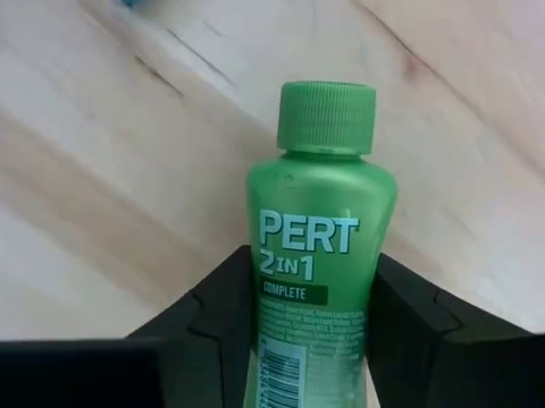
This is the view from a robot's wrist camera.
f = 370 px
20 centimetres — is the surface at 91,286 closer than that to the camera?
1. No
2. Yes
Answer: 2. Yes
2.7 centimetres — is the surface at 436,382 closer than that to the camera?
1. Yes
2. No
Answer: 2. No
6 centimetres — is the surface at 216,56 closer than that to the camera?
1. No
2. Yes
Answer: 1. No
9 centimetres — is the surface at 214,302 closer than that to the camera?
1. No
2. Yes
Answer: 2. Yes
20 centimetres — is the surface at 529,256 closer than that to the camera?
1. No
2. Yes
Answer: 2. Yes
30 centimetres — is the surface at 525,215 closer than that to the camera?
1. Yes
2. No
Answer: 1. Yes
